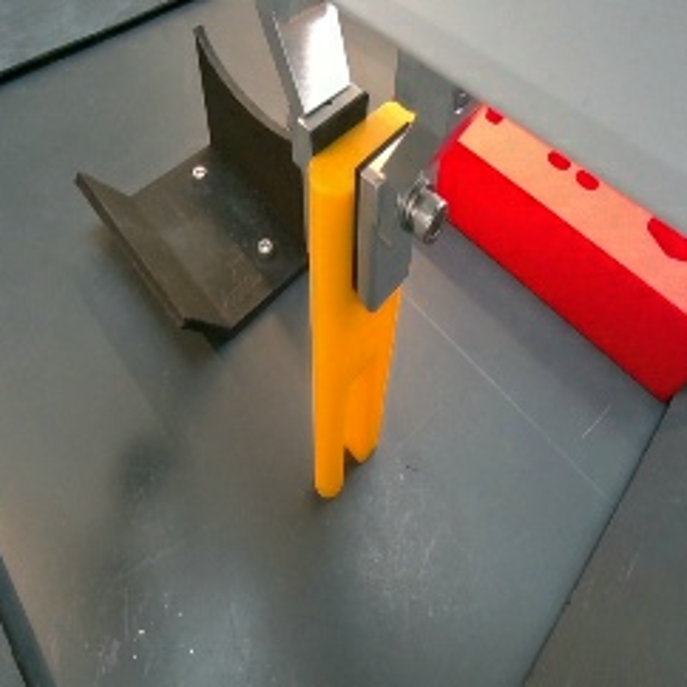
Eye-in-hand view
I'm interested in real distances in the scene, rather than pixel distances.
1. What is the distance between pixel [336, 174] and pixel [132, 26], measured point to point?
40.4 cm
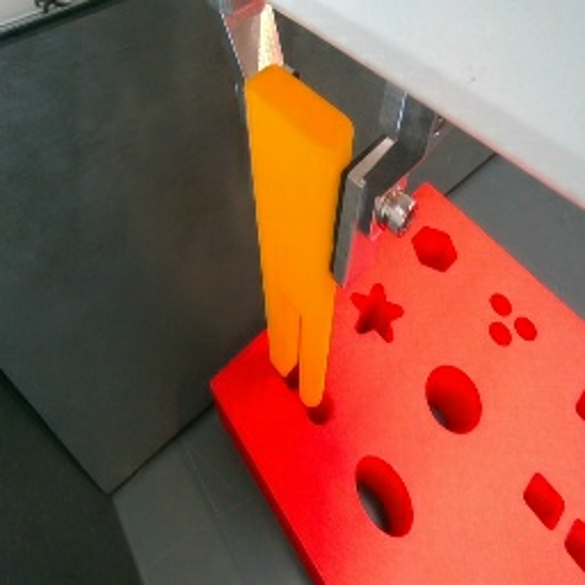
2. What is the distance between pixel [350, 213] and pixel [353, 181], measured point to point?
0.8 cm
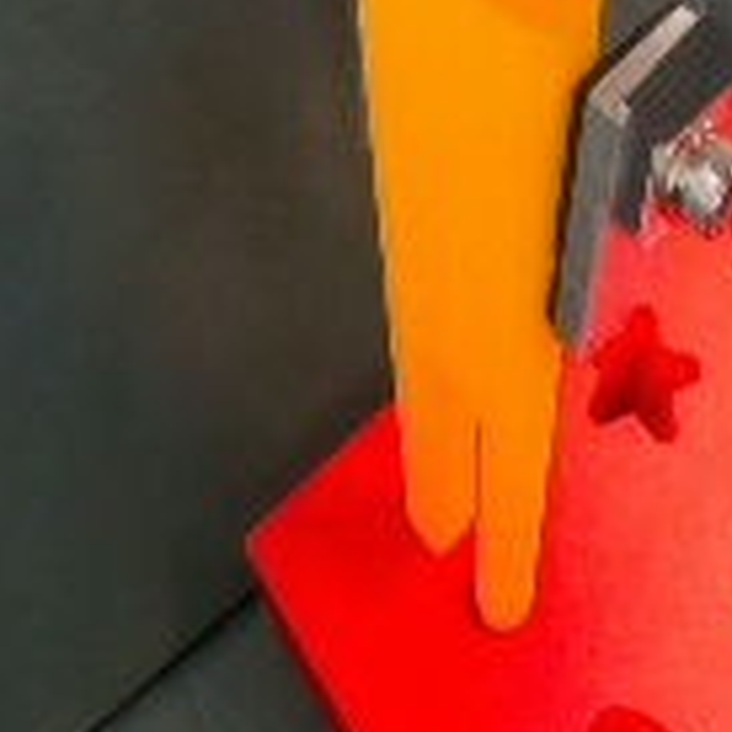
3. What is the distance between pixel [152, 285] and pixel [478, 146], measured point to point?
15.6 cm
